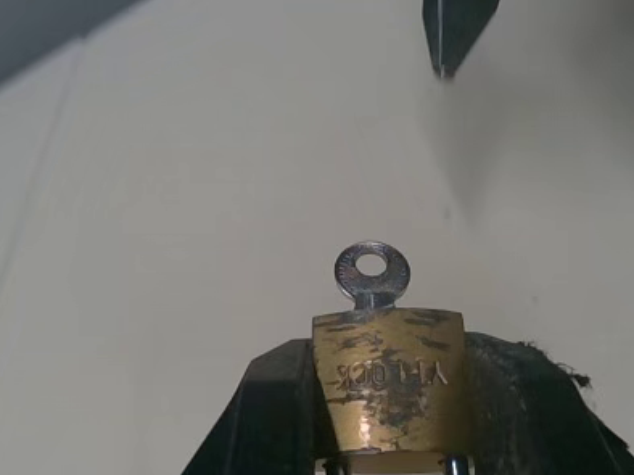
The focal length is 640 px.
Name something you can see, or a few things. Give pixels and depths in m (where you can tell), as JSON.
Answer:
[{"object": "key", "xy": [370, 272]}, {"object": "brass padlock", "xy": [391, 390], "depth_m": 0.085}]

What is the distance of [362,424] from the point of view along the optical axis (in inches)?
3.28

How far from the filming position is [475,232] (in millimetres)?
219

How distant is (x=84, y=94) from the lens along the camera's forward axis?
1.655 ft

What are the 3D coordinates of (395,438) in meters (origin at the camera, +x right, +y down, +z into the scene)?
(0.010, 0.027, 0.081)

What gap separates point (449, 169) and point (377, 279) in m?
0.15

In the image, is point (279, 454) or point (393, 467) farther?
point (393, 467)

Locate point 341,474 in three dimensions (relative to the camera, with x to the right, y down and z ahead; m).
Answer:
(0.003, 0.033, 0.086)

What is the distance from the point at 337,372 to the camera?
0.09 metres

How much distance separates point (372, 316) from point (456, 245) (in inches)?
5.27

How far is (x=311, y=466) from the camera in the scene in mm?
67

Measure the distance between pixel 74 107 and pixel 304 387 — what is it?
0.47 meters

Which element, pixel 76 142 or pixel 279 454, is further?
pixel 76 142

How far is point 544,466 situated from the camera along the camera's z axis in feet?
0.20

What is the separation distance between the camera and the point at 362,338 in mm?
90

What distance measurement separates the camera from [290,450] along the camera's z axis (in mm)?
67

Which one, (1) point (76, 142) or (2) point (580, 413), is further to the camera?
(1) point (76, 142)

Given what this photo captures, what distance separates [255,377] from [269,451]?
14mm
